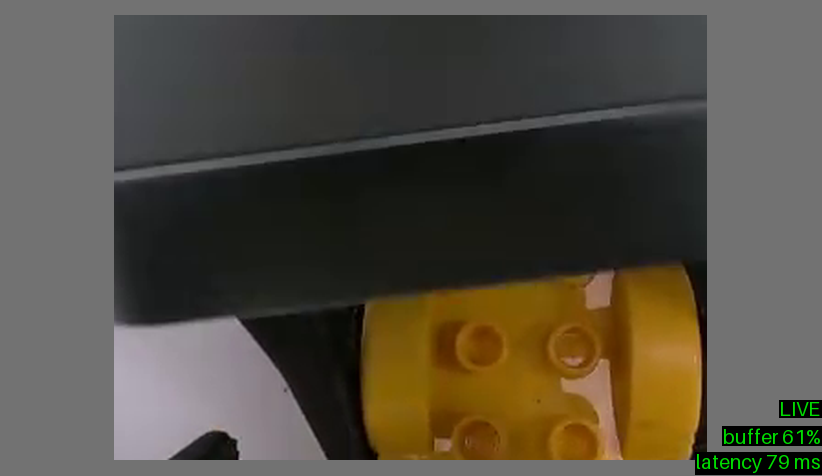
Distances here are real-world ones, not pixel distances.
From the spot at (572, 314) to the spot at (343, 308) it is 1.5 inches.
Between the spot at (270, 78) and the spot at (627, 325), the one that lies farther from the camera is the spot at (627, 325).
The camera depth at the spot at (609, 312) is 4.7 inches.
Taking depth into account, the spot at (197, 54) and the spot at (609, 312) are 3.9 inches apart.
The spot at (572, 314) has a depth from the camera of 4.7 inches.
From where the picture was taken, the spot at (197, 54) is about 1.3 inches away.
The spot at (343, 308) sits 4.7 inches from the camera.
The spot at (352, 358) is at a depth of 4.8 inches.
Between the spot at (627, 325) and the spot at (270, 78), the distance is 3.7 inches.
